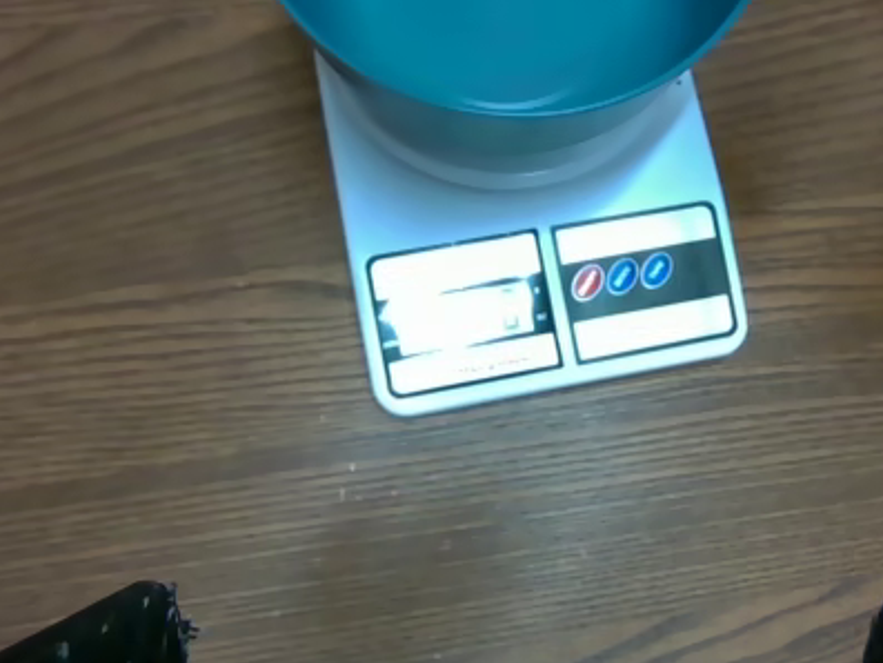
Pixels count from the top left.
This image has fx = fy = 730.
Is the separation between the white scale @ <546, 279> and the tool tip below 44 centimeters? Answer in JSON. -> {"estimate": true}
